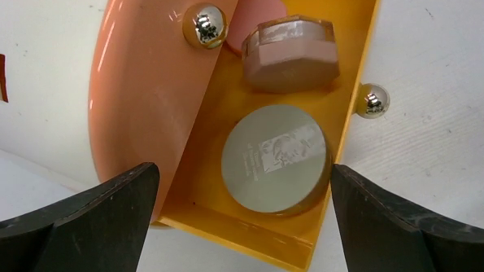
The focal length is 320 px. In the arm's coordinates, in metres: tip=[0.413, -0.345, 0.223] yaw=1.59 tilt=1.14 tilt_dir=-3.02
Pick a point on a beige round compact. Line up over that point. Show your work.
Beige round compact: pixel (276, 158)
Where the gripper would land: (266, 183)
Offset right in the picture ≈ 0.007 m
Offset up in the picture ≈ 0.016 m
Picture right, in the arm's axes = (cos(yaw), sin(yaw)) = (cos(1.59), sin(1.59)) = (-0.019, 1.000)
Picture up, in the arm's axes = (-sin(yaw), cos(yaw)) = (-1.000, -0.019)
Move = offset right * picture right + offset up * picture up = 0.007 * (-0.019, 1.000) + 0.016 * (-1.000, -0.019) = (-0.016, 0.007) m
Goal = tip + move = (0.413, -0.345) + (-0.016, 0.007) = (0.397, -0.338) m
Distance to move = sqrt((-0.016)^2 + 0.007^2) = 0.017 m
Lined up to begin with (within 0.02 m)? 0.017 < 0.02, so yes
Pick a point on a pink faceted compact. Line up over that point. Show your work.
Pink faceted compact: pixel (290, 52)
Where the gripper would land: (266, 183)
Offset right in the picture ≈ 0.020 m
Offset up in the picture ≈ 0.078 m
Picture right, in the arm's axes = (cos(yaw), sin(yaw)) = (cos(1.59), sin(1.59)) = (-0.019, 1.000)
Picture up, in the arm's axes = (-sin(yaw), cos(yaw)) = (-1.000, -0.019)
Move = offset right * picture right + offset up * picture up = 0.020 * (-0.019, 1.000) + 0.078 * (-1.000, -0.019) = (-0.078, 0.019) m
Goal = tip + move = (0.413, -0.345) + (-0.078, 0.019) = (0.335, -0.326) m
Distance to move = sqrt((-0.078)^2 + 0.019^2) = 0.080 m
Lined up to begin with (within 0.02 m)? 0.080 >= 0.02, so no
